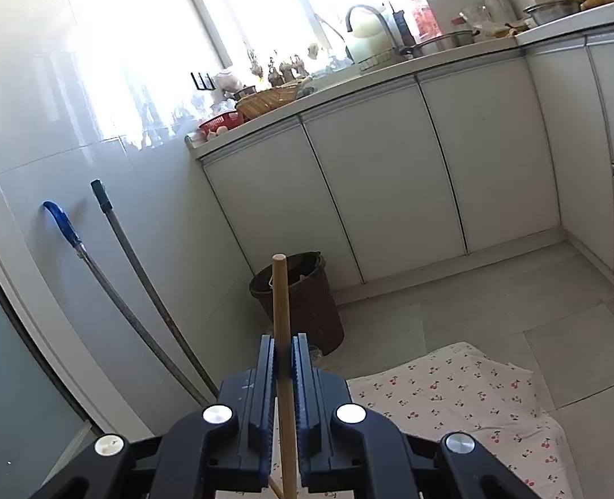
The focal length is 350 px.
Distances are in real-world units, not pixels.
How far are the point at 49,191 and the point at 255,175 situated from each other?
0.716m

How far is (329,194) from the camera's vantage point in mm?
1168

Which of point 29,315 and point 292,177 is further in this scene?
point 292,177

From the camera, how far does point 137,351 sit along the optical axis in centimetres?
70.0

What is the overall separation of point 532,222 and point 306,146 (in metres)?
0.849

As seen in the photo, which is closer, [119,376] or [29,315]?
[29,315]

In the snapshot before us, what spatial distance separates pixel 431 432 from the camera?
423 mm

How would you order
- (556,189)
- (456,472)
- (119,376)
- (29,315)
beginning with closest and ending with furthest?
(456,472) → (29,315) → (119,376) → (556,189)

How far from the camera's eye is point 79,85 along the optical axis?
703mm

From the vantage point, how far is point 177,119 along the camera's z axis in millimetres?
1136

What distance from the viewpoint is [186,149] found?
1.150 m

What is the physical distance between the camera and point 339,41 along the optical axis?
147.5 centimetres

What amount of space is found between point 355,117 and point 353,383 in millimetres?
804

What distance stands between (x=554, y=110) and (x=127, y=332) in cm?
132.3

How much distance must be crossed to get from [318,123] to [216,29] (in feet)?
3.504

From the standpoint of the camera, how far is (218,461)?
0.062m

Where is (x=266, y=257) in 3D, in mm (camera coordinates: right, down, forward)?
(-152, 32, 1310)

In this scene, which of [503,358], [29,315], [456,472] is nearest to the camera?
[456,472]

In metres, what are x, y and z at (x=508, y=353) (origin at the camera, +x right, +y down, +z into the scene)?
(0.545, 0.272, 0.793)

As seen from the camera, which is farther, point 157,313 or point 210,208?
point 210,208

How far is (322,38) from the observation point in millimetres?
1496

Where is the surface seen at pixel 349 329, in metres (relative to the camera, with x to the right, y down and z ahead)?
(0.151, 0.284, 1.212)

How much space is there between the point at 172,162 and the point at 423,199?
831 mm
